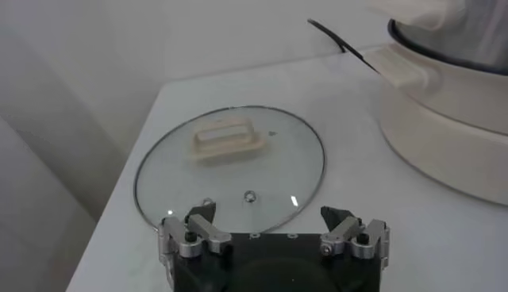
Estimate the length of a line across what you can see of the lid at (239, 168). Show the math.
True span ≈ 27.8 cm
Opposite edges: (141, 164), (324, 172)
Span in the image = √((324 − 141)² + (172 − 164)²) = 183 px
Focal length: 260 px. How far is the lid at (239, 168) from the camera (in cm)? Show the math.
Depth = focal length × true span ÷ span in the image = 260 × 27.8 ÷ 183 = 39.5 cm
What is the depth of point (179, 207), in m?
0.332
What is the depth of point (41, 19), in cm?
52.5
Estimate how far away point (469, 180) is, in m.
0.272
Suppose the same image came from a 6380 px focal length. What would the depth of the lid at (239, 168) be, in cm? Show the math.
Depth = focal length × true span ÷ span in the image = 6380 × 27.8 ÷ 183 = 969.2 cm
